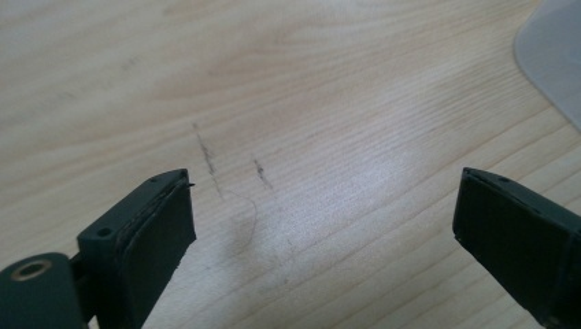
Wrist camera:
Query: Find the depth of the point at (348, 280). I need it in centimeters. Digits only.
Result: 12.0
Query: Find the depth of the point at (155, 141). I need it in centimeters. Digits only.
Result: 15.0
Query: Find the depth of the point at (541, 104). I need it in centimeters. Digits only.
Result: 13.9
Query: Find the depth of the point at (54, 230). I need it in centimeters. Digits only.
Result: 13.8
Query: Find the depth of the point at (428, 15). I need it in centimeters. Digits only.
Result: 16.1
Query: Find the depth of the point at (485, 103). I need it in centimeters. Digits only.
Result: 14.2
